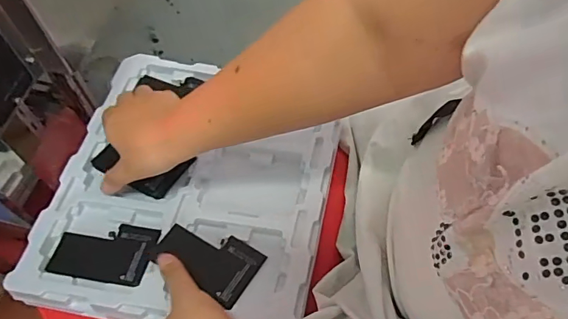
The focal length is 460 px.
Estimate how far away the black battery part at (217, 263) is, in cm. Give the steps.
Opposite edges: (169, 229), (249, 284)
Actual size ≈ 9.3 cm
Size in pixels = sqrt((249 - 169)^2 + (284 - 229)^2) = 97 px
Distance from the camera = focal length * actual size / size in pixels = 460 * 9.3 / 97 = 44.1 cm
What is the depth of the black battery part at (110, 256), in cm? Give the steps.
Opposite edges: (55, 246), (154, 259)
Actual size ≈ 9.9 cm
Size in pixels = sqrt((154 - 55)^2 + (259 - 246)^2) = 100 px
Distance from the camera = focal length * actual size / size in pixels = 460 * 9.9 / 100 = 45.5 cm
